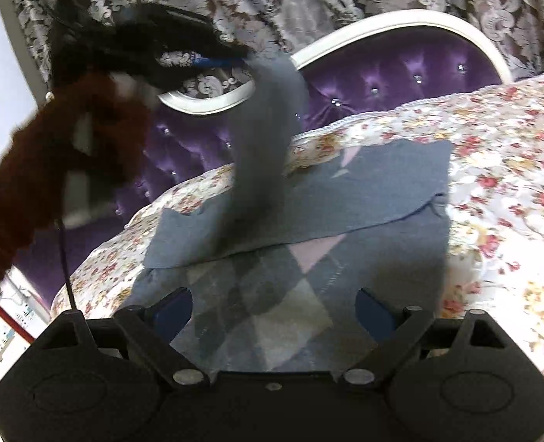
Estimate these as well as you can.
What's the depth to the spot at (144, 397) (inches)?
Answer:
1.8 in
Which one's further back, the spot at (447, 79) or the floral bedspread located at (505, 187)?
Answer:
the spot at (447, 79)
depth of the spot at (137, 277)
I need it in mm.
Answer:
387 mm
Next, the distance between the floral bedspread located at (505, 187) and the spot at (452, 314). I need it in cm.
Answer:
14.3 cm
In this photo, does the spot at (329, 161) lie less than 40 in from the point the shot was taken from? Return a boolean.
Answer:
true
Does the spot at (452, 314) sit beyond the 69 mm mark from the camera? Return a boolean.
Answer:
true
